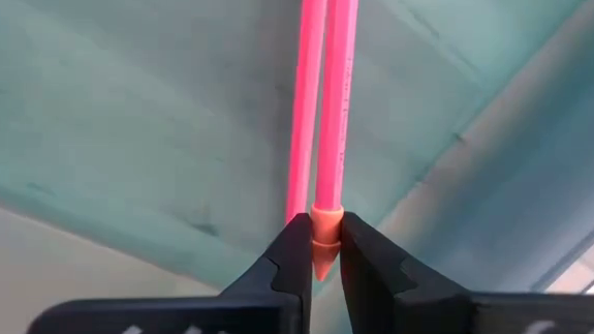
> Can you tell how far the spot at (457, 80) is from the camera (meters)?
0.132 m.
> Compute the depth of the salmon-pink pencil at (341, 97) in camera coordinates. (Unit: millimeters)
94 mm.
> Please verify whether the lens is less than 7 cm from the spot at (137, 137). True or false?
False.
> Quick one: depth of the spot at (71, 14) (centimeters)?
9.6 cm.
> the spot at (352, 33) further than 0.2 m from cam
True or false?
False.
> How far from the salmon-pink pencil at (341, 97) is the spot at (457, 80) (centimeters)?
6.5 cm.
